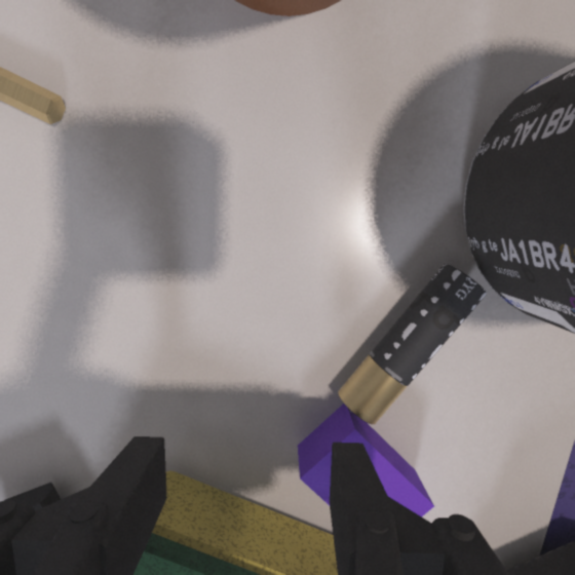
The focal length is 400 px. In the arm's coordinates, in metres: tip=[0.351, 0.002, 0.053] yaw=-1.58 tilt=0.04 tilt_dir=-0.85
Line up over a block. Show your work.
Block: pixel (379, 450)
Going straight down, the gripper lands at: (254, 419)
Offset right in the image ≈ 0.037 m
Offset up in the image ≈ -0.002 m
Image right, in the arm's axes = (cos(yaw), sin(yaw)) = (cos(-1.58), sin(-1.58)) = (-0.009, -1.000)
Image up, in the arm's axes = (-sin(yaw), cos(yaw)) = (1.000, -0.009)
Move = offset right · image right + offset up · image up = 0.037 · (-0.009, -1.000) + (-0.002) · (1.000, -0.009) = (-0.002, -0.037) m
Goal = tip + move = (0.351, 0.002) + (-0.002, -0.037) = (0.349, -0.035) m
Distance to move = √((-0.002)² + (-0.037)²) = 0.037 m
Lined up already (within 0.02 m)? 0.037 ≥ 0.02, so no
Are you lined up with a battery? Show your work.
Battery: pixel (411, 343)
Going straight down, the gripper lands at: (254, 419)
Offset right in the image ≈ 0.044 m
Offset up in the image ≈ 0.030 m
Image right, in the arm's axes = (cos(yaw), sin(yaw)) = (cos(-1.58), sin(-1.58)) = (-0.009, -1.000)
Image up, in the arm's axes = (-sin(yaw), cos(yaw)) = (1.000, -0.009)
Move = offset right · image right + offset up · image up = 0.044 · (-0.009, -1.000) + 0.030 · (1.000, -0.009) = (0.030, -0.044) m
Goal = tip + move = (0.351, 0.002) + (0.030, -0.044) = (0.381, -0.042) m
Distance to move = √(0.030² + (-0.044)²) = 0.053 m
Lined up (within 0.02 m)? 0.053 ≥ 0.02, so no
